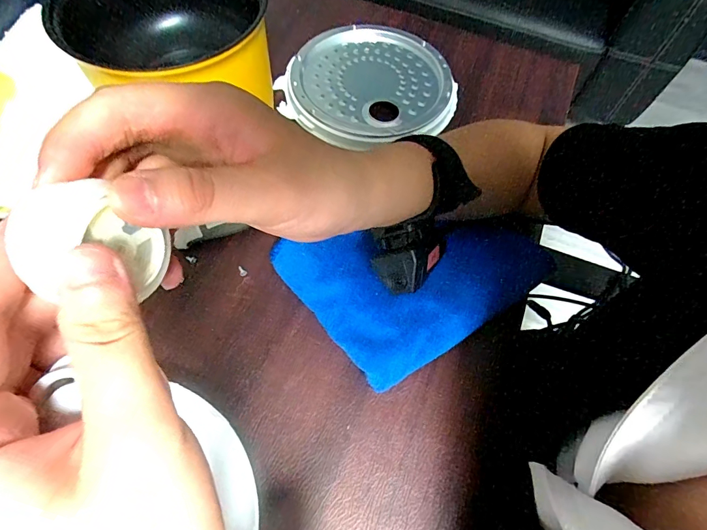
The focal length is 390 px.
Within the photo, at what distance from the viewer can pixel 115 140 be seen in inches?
5.22

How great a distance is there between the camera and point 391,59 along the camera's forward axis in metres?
0.484

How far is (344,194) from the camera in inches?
6.77

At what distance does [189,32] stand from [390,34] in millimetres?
247

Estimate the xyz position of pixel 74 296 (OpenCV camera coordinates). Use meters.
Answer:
(-0.075, 0.008, 0.105)

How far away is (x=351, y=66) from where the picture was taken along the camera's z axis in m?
0.472

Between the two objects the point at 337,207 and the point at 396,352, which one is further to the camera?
the point at 396,352

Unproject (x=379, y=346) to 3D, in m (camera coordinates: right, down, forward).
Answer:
(0.021, 0.063, 0.304)

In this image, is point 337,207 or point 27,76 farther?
point 27,76

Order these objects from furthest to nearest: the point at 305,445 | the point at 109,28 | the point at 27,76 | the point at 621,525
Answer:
the point at 27,76 > the point at 109,28 > the point at 305,445 > the point at 621,525

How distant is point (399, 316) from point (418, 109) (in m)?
0.260

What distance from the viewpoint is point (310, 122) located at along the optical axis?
42.9 cm

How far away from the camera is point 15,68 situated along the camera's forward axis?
42.8cm

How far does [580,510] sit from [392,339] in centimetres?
15.7

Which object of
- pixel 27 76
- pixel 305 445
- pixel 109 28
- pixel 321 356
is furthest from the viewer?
pixel 27 76

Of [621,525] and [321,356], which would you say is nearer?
[621,525]

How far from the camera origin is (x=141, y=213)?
12.5cm

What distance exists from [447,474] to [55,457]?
26.5cm

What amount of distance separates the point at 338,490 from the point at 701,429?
0.220 m

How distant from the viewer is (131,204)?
12.3cm

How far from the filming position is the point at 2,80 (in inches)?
16.73

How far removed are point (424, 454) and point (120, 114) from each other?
0.288m

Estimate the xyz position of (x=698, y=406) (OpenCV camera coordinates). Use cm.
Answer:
(13.5, 5.5, 15.2)
